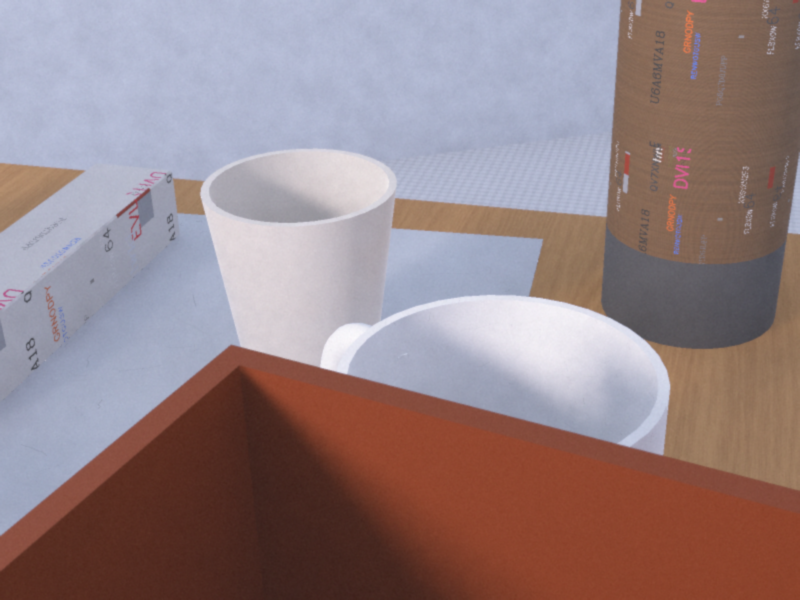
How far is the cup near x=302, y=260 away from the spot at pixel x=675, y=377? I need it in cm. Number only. 16.2
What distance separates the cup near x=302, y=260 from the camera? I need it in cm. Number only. 42.2
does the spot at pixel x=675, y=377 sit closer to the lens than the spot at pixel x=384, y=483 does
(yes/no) No
